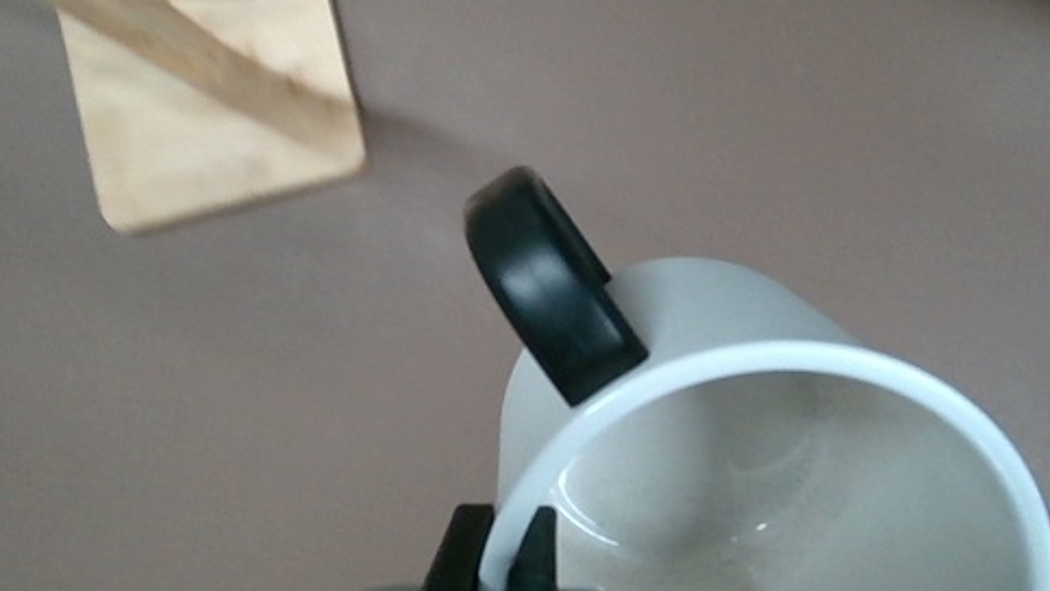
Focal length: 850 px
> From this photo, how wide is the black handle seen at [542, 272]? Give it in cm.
1.6
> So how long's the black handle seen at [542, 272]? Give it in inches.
1.4
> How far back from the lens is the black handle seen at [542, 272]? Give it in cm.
12.7
